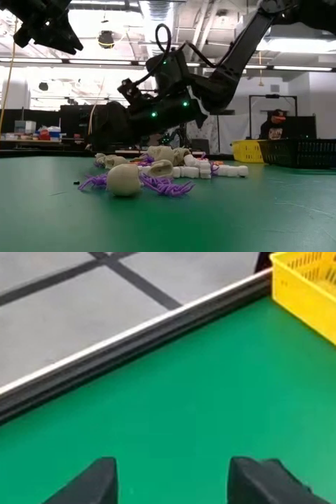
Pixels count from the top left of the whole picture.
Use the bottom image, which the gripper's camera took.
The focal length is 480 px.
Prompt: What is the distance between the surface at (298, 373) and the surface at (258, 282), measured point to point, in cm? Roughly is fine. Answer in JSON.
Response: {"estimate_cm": 15}

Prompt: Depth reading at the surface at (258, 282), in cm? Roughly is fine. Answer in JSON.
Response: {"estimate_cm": 62}

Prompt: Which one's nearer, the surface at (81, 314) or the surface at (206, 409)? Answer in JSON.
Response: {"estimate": "surface at (206, 409)"}

